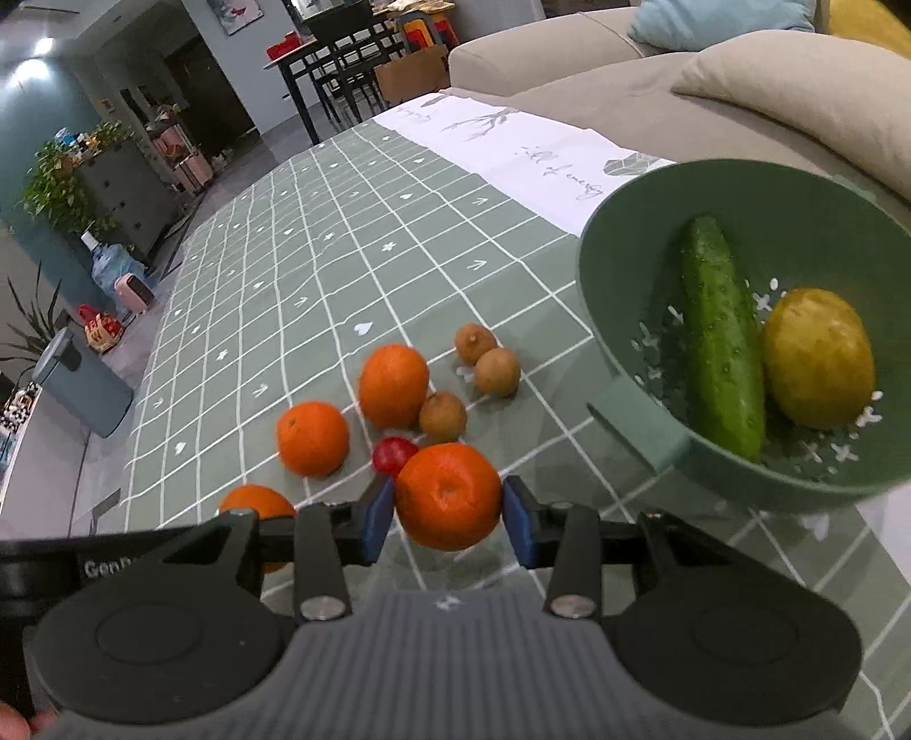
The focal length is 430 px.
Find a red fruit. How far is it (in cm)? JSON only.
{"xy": [393, 451], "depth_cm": 21.6}
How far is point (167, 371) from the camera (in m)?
0.415
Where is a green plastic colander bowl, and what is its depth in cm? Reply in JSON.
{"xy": [795, 229], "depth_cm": 17.5}
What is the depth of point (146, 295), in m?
1.807
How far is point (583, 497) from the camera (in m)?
0.187
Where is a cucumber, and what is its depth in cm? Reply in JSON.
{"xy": [726, 391], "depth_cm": 14.8}
